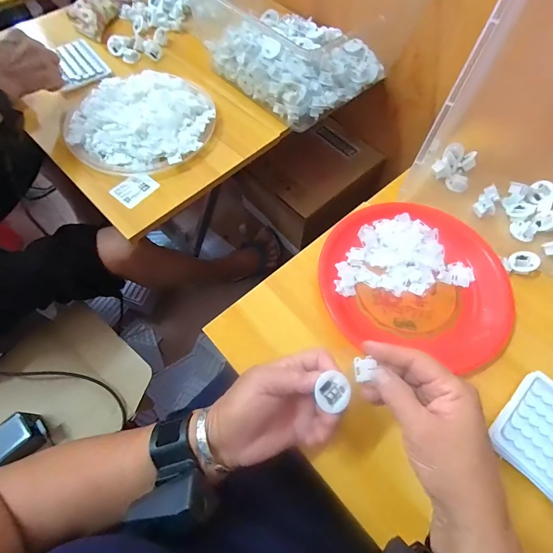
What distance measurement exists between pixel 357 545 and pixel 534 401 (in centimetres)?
23.4

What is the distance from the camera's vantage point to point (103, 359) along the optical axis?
0.61m

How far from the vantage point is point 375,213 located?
0.46 metres

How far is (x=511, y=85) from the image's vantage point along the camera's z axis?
485 millimetres

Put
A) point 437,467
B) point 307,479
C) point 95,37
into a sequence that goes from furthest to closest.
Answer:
point 95,37 > point 307,479 > point 437,467

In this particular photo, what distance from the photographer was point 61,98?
590mm

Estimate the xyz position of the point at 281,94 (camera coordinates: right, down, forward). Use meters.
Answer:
(0.009, -0.299, 0.541)

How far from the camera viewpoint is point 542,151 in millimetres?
500

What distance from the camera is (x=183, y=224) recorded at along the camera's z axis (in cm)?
103.1

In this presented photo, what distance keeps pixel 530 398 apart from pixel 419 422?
0.20 metres

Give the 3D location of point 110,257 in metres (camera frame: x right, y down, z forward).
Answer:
(-0.274, -0.031, 0.542)

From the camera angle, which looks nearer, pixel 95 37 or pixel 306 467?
pixel 306 467

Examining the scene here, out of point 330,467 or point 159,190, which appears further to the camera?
point 159,190

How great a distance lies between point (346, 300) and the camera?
0.41m

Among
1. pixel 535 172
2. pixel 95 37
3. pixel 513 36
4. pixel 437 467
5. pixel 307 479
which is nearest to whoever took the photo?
pixel 437 467

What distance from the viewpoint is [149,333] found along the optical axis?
898 millimetres

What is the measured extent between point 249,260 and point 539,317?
639 mm

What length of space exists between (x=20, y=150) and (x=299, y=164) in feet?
1.74

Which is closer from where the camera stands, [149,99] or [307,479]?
[307,479]

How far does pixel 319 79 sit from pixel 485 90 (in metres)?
0.26

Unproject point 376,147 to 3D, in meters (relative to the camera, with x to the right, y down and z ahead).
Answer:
(0.238, -0.309, 0.788)

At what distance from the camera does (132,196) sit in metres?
0.50

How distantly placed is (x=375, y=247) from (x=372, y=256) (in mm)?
15
